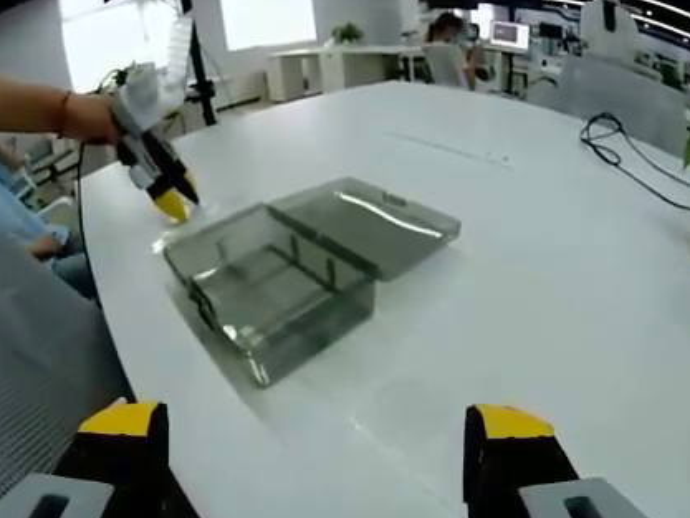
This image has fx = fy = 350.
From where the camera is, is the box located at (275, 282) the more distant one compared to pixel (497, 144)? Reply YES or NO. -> NO
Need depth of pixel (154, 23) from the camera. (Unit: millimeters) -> Roughly 3478 mm.
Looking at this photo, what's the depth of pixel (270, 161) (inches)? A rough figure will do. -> The depth is 23 in.
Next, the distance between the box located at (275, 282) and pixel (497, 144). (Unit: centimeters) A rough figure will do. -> Somewhere around 52 cm.
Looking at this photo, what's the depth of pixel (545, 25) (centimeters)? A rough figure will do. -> It's about 447 cm away.
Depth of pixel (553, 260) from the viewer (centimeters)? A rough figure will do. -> It's roughly 32 cm from the lens.
